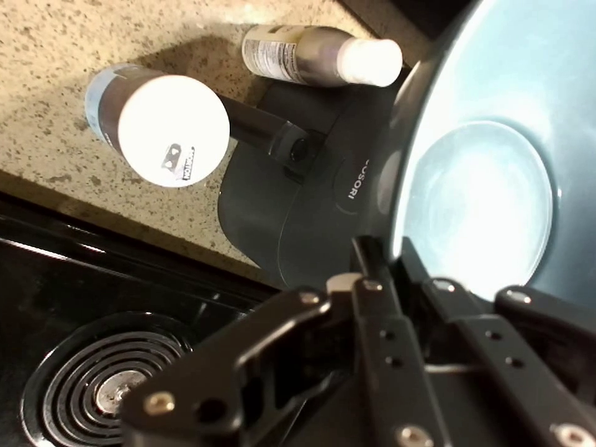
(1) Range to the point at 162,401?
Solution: 8.4 cm
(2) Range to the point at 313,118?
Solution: 42.6 cm
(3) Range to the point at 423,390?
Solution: 8.1 cm
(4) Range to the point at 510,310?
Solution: 11.8 cm
